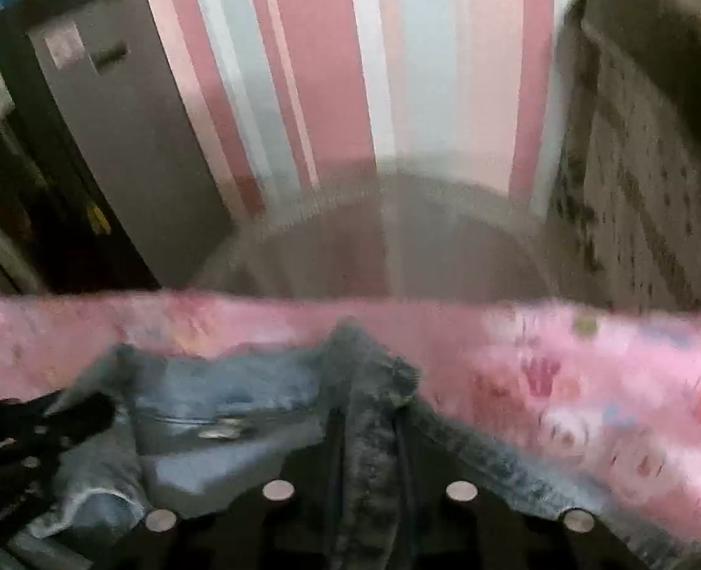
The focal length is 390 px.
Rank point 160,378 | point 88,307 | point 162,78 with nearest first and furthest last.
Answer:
1. point 160,378
2. point 88,307
3. point 162,78

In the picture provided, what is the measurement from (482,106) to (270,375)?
55.8 centimetres

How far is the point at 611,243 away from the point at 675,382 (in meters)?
0.356

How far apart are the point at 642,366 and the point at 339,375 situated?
0.154 meters

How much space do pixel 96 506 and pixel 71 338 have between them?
18.6 cm

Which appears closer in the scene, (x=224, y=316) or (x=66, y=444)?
(x=66, y=444)

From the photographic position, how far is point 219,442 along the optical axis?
0.488 feet

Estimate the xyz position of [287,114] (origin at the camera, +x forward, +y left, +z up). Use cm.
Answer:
(61.9, 11.1, 29.7)

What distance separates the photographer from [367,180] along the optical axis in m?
0.698

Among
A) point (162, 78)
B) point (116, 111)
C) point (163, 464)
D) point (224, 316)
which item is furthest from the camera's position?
point (162, 78)

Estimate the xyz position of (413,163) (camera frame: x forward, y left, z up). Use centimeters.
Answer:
(66.0, -11.1, 21.8)

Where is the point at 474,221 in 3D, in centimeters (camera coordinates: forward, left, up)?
(58.8, -19.5, 10.3)

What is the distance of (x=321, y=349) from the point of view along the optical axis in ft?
0.592

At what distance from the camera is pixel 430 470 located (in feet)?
0.264

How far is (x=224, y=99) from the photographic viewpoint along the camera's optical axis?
1.988 ft

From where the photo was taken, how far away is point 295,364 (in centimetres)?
17.7

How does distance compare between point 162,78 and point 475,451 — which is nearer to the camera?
point 475,451

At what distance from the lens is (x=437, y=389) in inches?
6.88

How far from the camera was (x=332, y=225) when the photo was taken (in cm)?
66.0

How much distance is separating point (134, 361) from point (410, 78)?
547mm

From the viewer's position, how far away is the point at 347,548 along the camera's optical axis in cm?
9.3

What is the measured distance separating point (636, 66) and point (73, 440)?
51.4 centimetres
